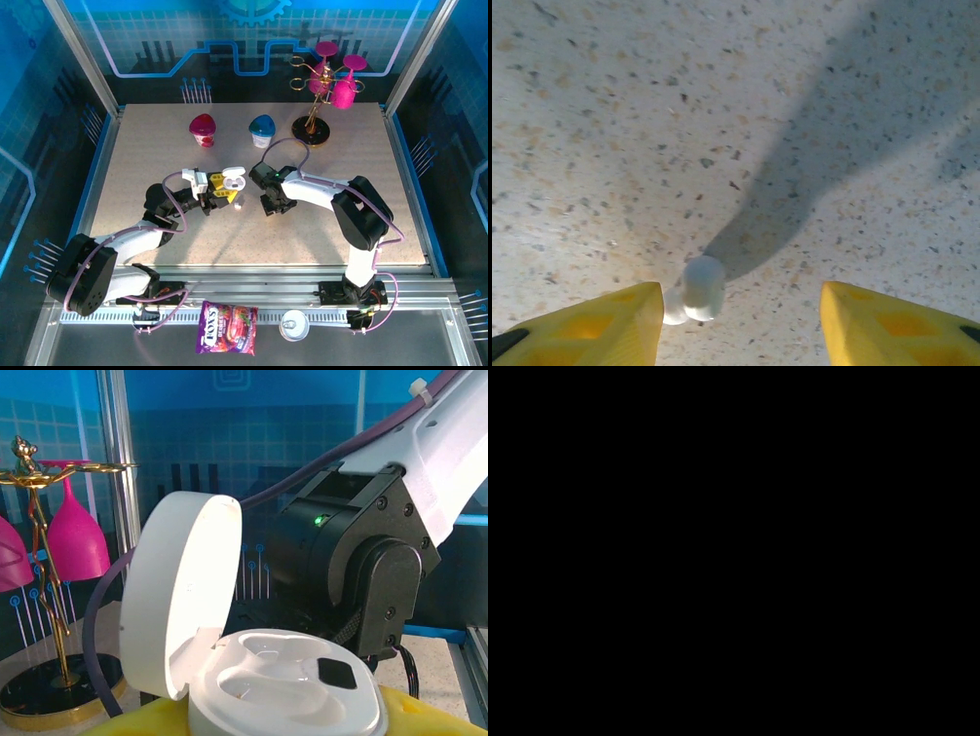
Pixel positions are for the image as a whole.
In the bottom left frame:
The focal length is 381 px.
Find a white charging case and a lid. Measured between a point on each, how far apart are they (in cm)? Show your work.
White charging case: pixel (287, 717), depth ≈ 7.3 cm
Lid: pixel (179, 591), depth ≈ 8.0 cm
Gap across the image ≈ 3.3 cm
Depth gap = 8.0 − 7.3 = 0.7 cm
Straight-line distance = √(gap across the image² + depth gap²) = √(3.3² + 0.7²) = 3.4 cm
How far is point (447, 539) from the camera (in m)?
0.69
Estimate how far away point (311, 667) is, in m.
0.09
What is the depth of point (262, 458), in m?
0.74
